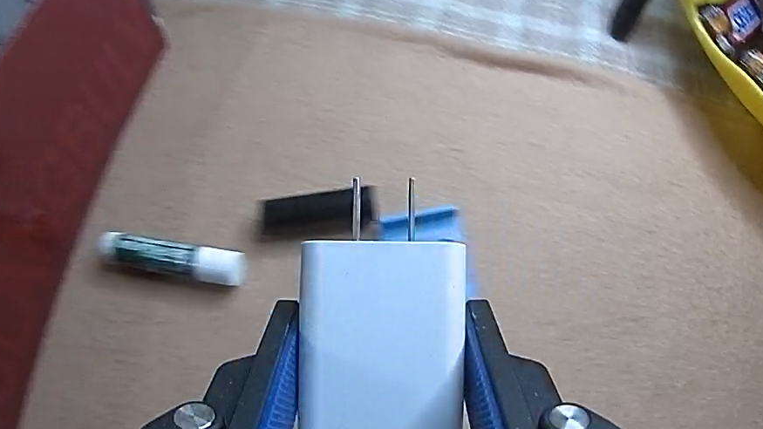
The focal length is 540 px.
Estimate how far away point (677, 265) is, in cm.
22.5
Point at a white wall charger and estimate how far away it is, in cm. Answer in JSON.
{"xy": [380, 348], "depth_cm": 10.3}
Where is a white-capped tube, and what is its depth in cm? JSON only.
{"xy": [173, 258], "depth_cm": 22.7}
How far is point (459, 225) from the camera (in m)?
0.24
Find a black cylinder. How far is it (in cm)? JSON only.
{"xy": [304, 210], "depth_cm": 23.5}
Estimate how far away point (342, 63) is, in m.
0.29
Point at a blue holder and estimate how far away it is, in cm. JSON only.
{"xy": [435, 219], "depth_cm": 24.1}
